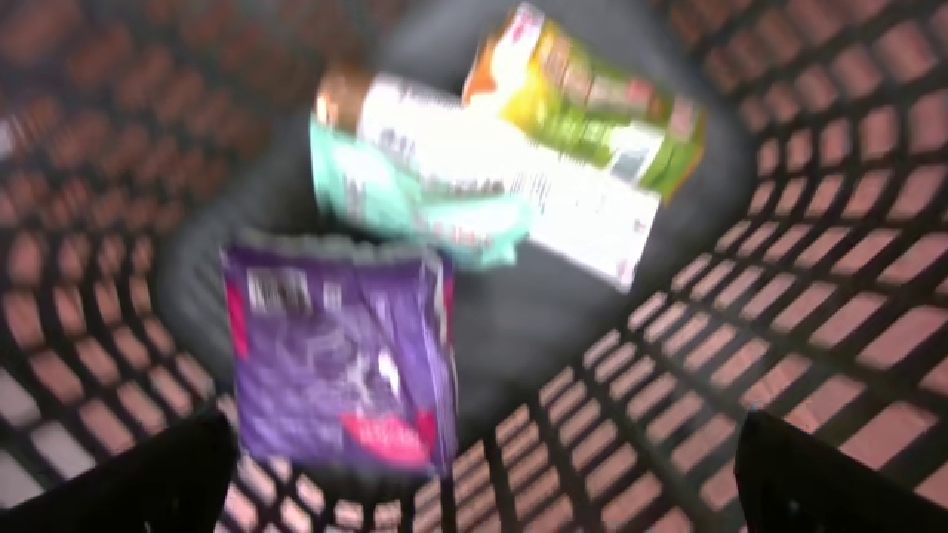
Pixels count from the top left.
the mint-green pack at pixel (376,197) forward distance from tips along the gripper's axis: 19 cm.
the mint-green pack at pixel (376,197) lateral side vs the fingertips: Left.
lateral move to align with the basket at pixel (791,327): Right 13 cm.
